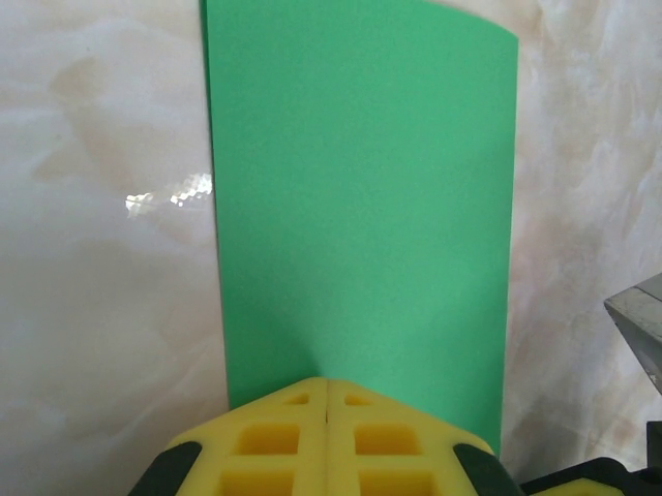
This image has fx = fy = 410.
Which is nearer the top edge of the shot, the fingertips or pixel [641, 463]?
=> The fingertips.
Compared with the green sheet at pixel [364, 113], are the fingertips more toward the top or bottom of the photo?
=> Bottom.
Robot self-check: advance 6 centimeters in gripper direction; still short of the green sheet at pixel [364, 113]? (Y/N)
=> N.
